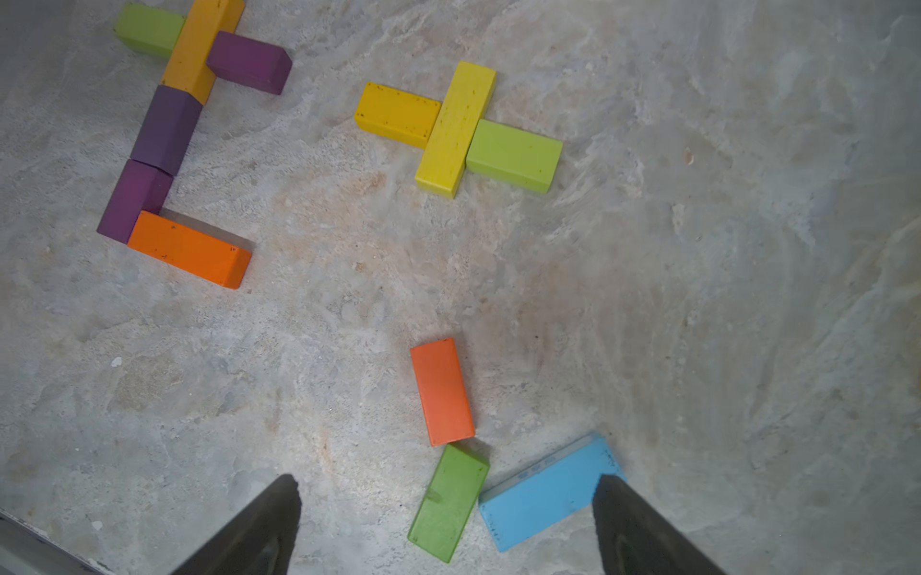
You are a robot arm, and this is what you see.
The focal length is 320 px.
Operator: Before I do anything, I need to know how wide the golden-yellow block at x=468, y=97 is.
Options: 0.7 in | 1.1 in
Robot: 1.1 in
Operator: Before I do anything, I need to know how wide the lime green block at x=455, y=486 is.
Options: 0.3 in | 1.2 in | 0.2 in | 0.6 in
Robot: 1.2 in
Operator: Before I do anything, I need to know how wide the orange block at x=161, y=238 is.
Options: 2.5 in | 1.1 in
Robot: 1.1 in
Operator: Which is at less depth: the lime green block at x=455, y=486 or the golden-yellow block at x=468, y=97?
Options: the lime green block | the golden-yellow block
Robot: the lime green block
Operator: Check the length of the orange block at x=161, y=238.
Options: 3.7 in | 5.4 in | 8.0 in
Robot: 3.7 in
